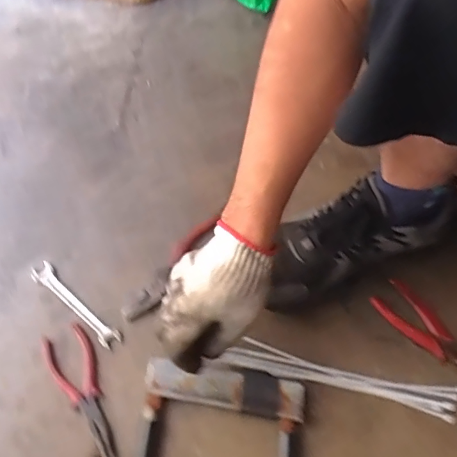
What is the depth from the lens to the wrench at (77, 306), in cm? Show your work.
Edge pixels: (32, 267), (112, 346)
Actual size across the line of sight ~ 13.7 cm
Apparent size = sqrt((112 - 32)**2 + (346 - 267)**2) = 112 px
Focal length ~ 450 px
Distance from the camera = focal length * actual size / apparent size = 450 * 13.7 / 112 = 55.0 cm
